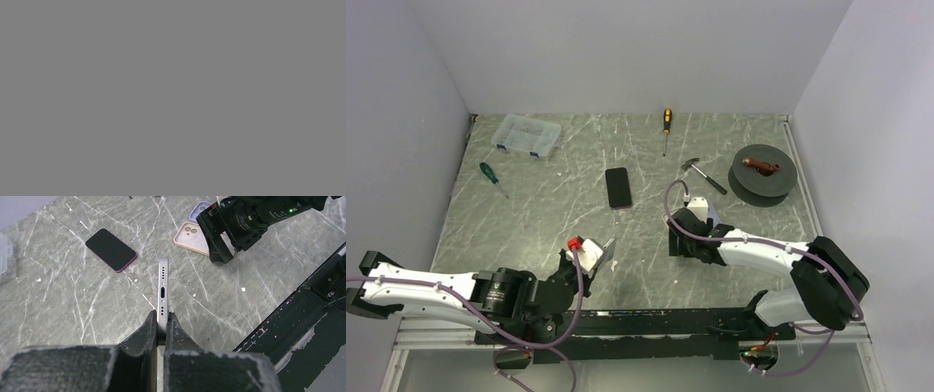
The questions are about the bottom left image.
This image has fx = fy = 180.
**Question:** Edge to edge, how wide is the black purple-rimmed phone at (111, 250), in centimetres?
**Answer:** 7 centimetres

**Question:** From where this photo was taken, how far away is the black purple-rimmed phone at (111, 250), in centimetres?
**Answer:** 45 centimetres

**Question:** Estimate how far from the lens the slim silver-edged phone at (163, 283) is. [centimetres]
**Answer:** 13 centimetres

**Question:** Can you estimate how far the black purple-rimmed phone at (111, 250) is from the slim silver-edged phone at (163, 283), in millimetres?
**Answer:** 370 millimetres

